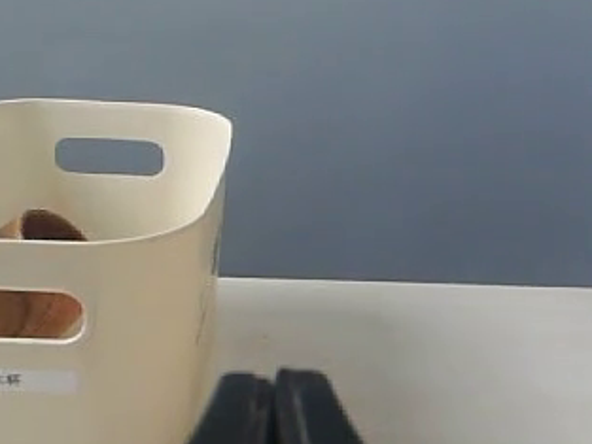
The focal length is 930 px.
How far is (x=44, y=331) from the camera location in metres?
0.491

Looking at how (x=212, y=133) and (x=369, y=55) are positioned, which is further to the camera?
(x=369, y=55)

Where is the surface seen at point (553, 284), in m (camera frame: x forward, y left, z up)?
(1.030, -0.281, -0.068)

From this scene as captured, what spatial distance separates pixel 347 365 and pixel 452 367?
6.7 centimetres

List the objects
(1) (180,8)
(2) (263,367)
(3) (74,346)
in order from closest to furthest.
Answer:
(3) (74,346) → (2) (263,367) → (1) (180,8)

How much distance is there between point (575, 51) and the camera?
0.931 meters

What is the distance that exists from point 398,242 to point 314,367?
435 millimetres

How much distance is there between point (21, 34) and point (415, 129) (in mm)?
409

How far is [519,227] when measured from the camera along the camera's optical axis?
100.3cm

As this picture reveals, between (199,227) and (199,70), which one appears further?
(199,70)

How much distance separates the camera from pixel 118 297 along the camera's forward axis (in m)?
0.414

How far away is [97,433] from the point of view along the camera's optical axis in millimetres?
442

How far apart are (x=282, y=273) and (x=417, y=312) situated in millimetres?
372

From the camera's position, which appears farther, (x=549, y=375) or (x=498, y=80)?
(x=498, y=80)

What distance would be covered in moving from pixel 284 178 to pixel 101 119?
14.44 inches

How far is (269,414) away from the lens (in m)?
0.103

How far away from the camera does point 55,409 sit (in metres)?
0.435

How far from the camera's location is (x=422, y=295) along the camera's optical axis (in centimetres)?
69.4

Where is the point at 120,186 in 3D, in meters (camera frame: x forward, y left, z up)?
(0.649, 0.123, 0.025)

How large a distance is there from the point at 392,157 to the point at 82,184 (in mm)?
411

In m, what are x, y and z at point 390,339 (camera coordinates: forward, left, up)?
(0.631, -0.063, -0.079)

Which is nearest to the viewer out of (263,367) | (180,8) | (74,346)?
(74,346)

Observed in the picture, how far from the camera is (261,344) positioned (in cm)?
61.8
